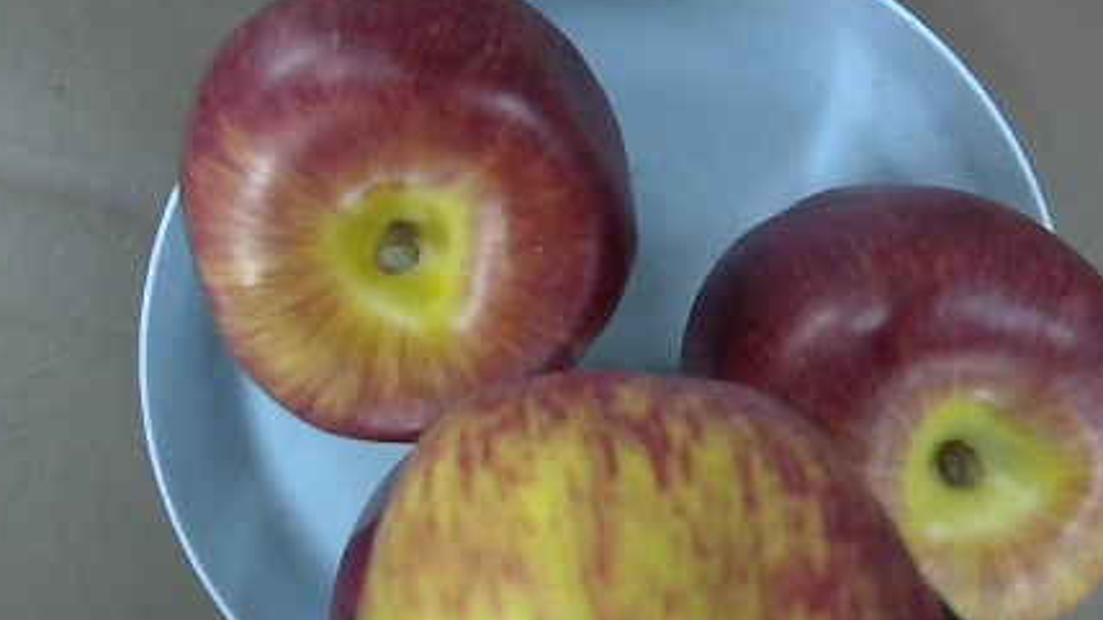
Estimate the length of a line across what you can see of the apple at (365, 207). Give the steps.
True span ≈ 6.9 cm
Endpoints: (202, 284), (605, 95)
Span in pixels = √((605 - 202)² + (284 - 95)²) = 445 px
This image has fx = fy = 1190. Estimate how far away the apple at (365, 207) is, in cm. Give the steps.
Depth = focal length × true span / span in pixels = 1190 × 6.9 / 445 = 18.5 cm
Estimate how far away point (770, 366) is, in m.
0.19
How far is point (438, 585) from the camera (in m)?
0.11
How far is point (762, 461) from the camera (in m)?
0.12
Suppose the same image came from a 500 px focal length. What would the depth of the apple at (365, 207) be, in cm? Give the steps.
Depth = focal length × true span / span in pixels = 500 × 6.9 / 445 = 7.8 cm
